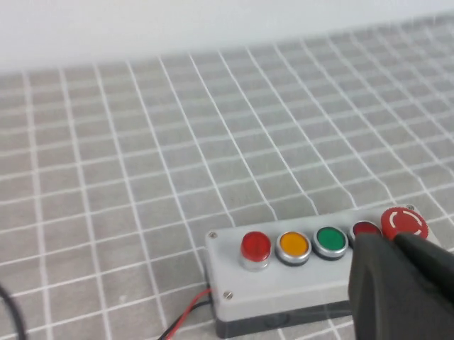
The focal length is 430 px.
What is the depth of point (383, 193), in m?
0.50
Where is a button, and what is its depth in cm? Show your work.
Pixel: (398, 219)
Edges: (382, 223), (425, 222)
Apparent span = sqrt((425 - 382)^2 + (223 - 222)^2) = 43 px
Physical span: about 3.7 cm
Distance = focal length * physical span / apparent span = 430 * 3.7 / 43 = 37.0 cm
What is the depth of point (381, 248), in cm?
10.5
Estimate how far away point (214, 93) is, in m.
0.62
